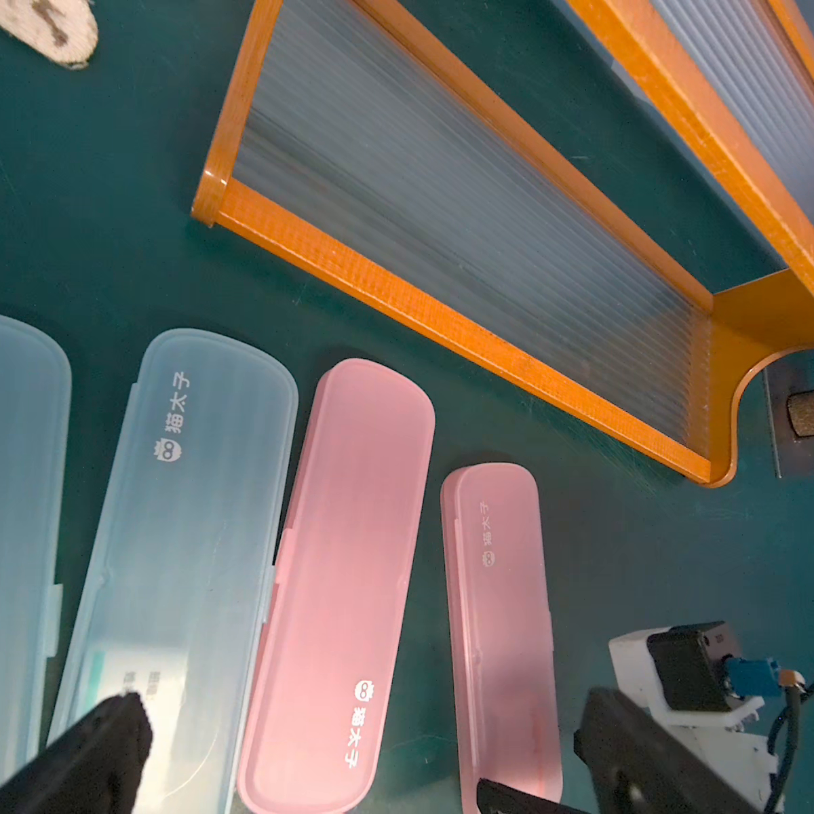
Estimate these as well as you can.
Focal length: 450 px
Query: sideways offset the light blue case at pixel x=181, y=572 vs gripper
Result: 79 millimeters left.
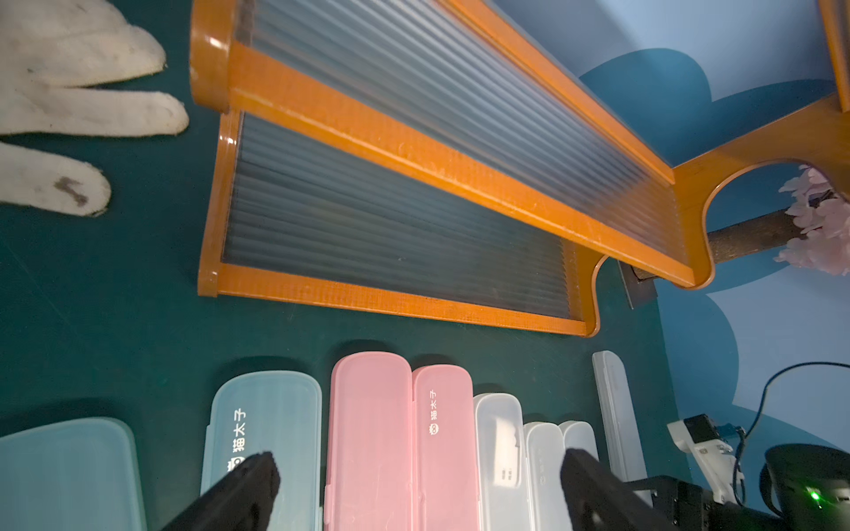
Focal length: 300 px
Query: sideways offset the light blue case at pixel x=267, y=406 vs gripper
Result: 109 millimeters left.
